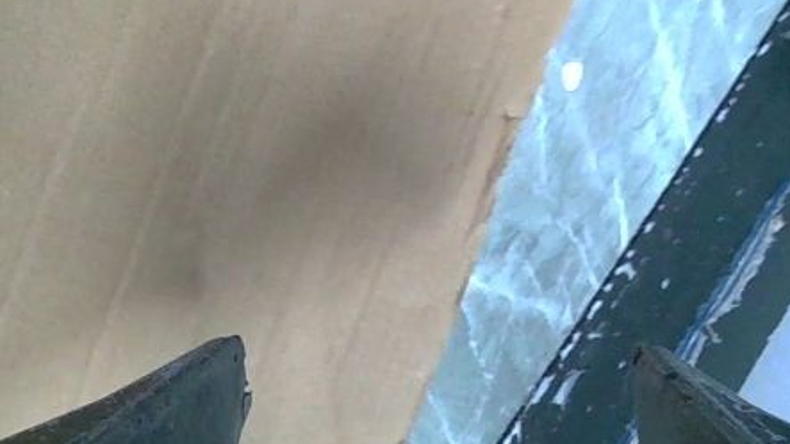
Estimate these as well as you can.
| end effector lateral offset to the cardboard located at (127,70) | left: 6.1 cm |
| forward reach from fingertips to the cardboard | 4.4 cm |
